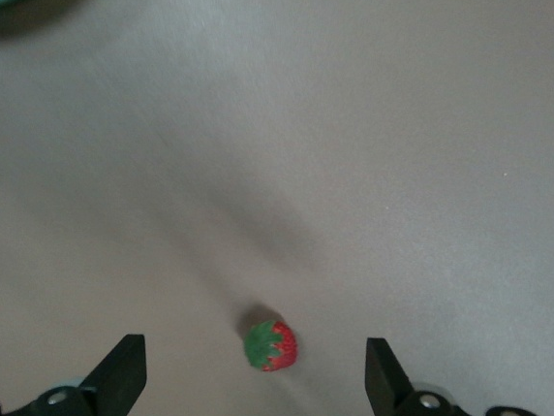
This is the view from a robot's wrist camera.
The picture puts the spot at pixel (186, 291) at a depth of 25.0 cm.
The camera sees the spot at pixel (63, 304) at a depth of 25.9 cm.
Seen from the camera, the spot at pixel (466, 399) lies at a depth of 23.7 cm.
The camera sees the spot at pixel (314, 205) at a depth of 23.9 cm.
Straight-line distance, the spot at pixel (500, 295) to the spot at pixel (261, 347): 15.3 cm.
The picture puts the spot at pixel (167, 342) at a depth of 25.4 cm.
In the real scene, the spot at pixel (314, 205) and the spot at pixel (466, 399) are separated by 16.0 cm, point to point.
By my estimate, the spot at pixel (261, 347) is 23.1 cm from the camera.
